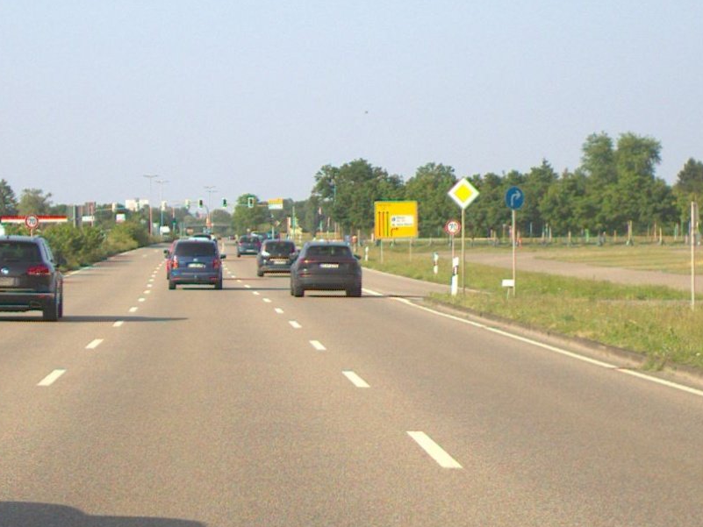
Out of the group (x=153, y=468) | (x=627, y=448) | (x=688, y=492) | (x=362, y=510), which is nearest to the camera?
(x=362, y=510)

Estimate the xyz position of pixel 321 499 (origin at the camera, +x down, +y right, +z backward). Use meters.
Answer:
(1.41, -0.18, -18.09)

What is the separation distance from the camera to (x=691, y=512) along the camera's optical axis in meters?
17.7

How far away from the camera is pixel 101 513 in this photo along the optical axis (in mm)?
17031

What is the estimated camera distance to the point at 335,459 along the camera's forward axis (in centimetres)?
2134

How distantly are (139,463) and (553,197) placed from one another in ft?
185

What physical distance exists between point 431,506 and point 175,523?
193cm

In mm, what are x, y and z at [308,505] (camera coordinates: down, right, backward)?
(1417, -252, -17720)

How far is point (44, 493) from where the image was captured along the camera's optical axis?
1832 cm

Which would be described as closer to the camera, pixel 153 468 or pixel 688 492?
pixel 688 492

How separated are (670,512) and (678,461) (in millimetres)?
3891

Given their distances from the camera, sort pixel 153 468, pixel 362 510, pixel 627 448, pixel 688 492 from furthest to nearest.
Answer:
pixel 627 448 > pixel 153 468 > pixel 688 492 > pixel 362 510

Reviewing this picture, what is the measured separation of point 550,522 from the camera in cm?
1689

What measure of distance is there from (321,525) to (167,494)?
209 cm

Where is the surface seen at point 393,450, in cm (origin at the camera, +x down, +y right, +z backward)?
(139, 31, -2243)

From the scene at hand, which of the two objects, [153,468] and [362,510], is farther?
[153,468]

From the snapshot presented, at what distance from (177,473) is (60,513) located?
9.89 feet

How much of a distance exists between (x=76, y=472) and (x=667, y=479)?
391cm

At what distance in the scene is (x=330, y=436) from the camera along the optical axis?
2394 cm

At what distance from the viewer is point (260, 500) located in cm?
1805

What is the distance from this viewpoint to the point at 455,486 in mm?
19188

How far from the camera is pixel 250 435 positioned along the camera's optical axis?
78.6 feet
